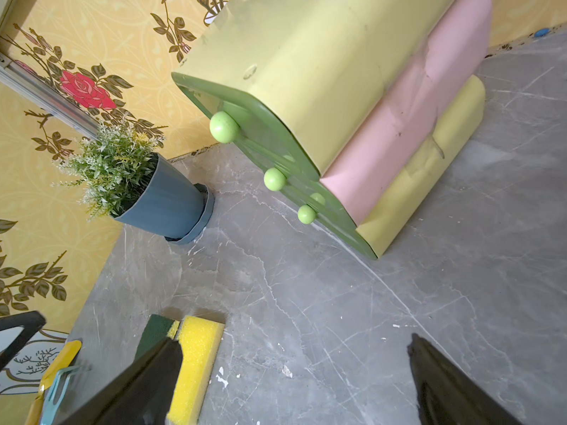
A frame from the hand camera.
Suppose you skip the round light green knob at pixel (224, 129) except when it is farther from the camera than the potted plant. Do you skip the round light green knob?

Yes.

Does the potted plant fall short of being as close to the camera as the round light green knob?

Yes.

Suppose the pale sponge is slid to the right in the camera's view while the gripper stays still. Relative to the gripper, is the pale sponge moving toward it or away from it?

Toward it.

